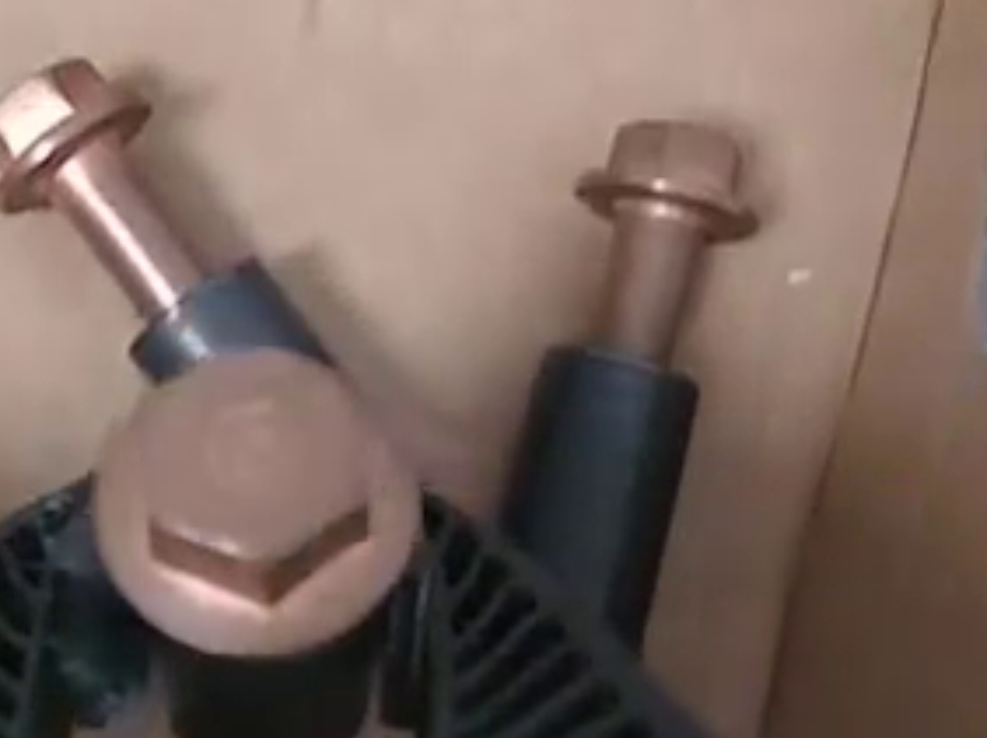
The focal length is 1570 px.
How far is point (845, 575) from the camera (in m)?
0.174
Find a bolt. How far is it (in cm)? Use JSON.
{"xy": [666, 190], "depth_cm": 17.5}
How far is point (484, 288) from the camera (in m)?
0.186
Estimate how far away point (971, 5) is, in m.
0.191
